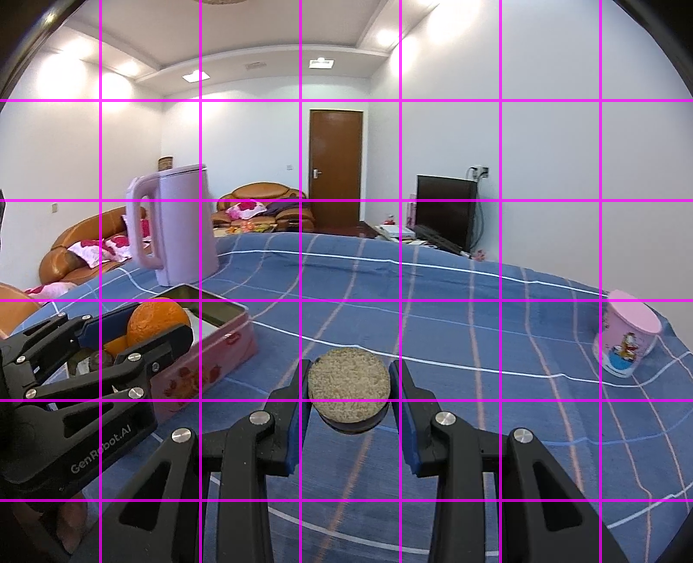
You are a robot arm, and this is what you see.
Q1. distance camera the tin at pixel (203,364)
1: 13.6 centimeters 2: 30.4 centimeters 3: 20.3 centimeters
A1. 3: 20.3 centimeters

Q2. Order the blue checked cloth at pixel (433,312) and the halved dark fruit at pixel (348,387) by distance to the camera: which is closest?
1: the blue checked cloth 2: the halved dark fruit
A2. 2: the halved dark fruit

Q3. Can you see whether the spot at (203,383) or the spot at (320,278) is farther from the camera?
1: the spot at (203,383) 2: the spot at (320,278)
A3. 2: the spot at (320,278)

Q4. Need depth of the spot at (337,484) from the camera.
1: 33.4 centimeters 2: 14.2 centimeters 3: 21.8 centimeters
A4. 2: 14.2 centimeters

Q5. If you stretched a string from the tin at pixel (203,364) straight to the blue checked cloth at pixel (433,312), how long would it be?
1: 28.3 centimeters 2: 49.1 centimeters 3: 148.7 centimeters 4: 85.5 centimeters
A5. 1: 28.3 centimeters

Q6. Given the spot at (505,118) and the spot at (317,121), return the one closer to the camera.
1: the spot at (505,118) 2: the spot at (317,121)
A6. 1: the spot at (505,118)

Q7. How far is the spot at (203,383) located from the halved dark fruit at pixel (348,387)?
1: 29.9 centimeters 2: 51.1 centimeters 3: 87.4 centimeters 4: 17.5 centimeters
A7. 4: 17.5 centimeters

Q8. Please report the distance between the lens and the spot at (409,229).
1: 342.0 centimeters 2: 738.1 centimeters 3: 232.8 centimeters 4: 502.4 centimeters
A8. 3: 232.8 centimeters

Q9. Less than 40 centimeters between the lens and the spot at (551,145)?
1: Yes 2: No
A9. 2: No

